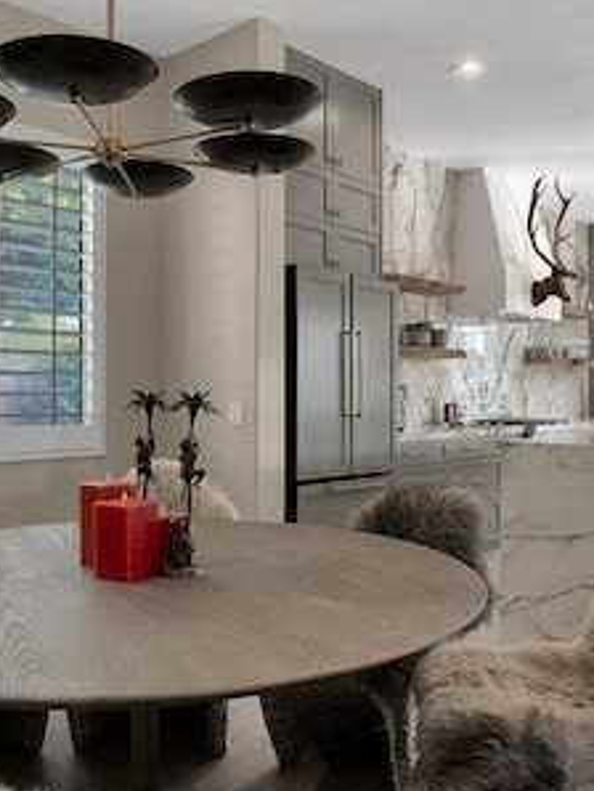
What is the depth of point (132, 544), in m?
1.818
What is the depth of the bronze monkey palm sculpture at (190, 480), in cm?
186.2
